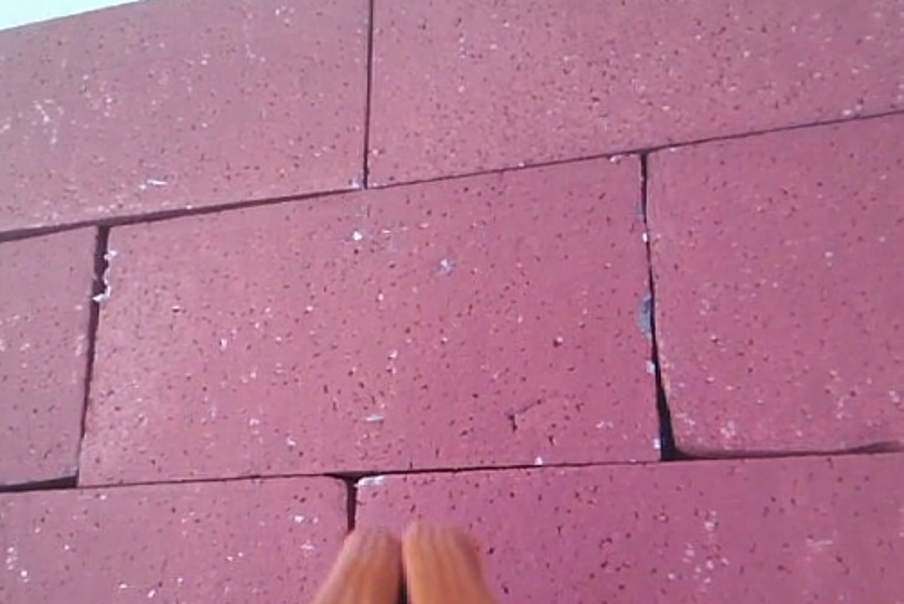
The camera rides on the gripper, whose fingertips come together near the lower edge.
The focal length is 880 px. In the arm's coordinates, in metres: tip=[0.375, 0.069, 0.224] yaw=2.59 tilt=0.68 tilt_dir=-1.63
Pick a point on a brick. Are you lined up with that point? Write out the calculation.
Brick: at (822, 251)
Spot straight below the gripper: (602, 581)
Gap right in the image ≈ 0.077 m
Gap up in the image ≈ 0.111 m
Image right, in the arm's axes = (cos(yaw), sin(yaw)) = (cos(2.59), sin(2.59)) = (-0.852, 0.524)
Image up, in the arm's axes = (-sin(yaw), cos(yaw)) = (-0.524, -0.852)
Move = gap right * image right + gap up * image up = 0.077 * (-0.852, 0.524) + 0.111 * (-0.524, -0.852) = (-0.124, -0.054) m
New position = tip + move = (0.375, 0.069) + (-0.124, -0.054) = (0.251, 0.015) m
Length of the move = sqrt((-0.124)^2 + (-0.054)^2) = 0.135 m
Lined up (within 0.02 m)? 0.135 >= 0.02, so no
